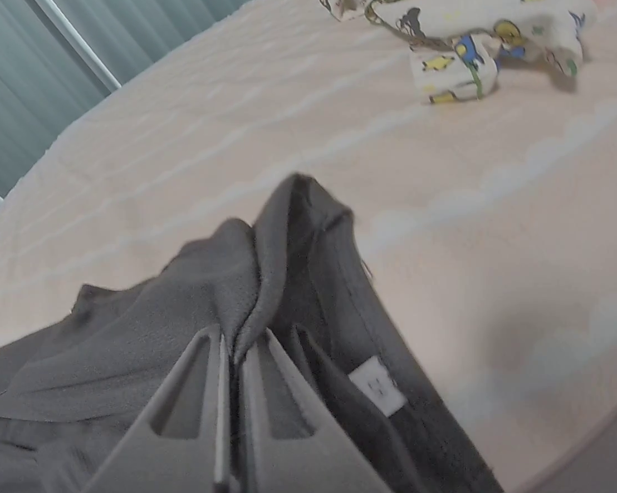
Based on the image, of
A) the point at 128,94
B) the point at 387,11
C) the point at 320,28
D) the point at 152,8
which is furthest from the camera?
the point at 152,8

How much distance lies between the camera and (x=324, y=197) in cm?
14.6

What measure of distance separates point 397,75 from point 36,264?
1.465 feet

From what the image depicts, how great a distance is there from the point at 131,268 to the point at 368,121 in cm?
20.3

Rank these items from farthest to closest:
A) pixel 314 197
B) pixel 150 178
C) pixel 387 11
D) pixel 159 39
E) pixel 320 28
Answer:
pixel 159 39, pixel 320 28, pixel 150 178, pixel 387 11, pixel 314 197

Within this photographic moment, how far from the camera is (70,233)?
271mm

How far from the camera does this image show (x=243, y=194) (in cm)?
19.4

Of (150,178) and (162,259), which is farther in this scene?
(150,178)

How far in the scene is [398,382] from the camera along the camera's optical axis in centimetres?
10.4

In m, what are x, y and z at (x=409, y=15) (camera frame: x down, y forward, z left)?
(-0.180, 0.192, -0.096)

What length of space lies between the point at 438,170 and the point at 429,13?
5.33 inches

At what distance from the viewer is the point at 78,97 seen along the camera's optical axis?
1113mm

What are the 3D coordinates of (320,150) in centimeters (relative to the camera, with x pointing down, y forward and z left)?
(-6.3, 18.8, -1.0)

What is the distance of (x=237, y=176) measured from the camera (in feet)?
0.680

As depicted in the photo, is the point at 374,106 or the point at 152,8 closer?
the point at 374,106

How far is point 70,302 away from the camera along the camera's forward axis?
196mm

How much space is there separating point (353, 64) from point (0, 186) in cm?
265.4

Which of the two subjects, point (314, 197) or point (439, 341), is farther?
point (314, 197)

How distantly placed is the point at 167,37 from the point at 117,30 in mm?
269

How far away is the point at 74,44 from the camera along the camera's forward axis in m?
0.886

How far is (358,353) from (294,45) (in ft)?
1.214

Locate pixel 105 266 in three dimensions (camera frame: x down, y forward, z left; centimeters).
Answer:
(2.4, 20.7, 16.7)

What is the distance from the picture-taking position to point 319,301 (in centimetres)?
12.5
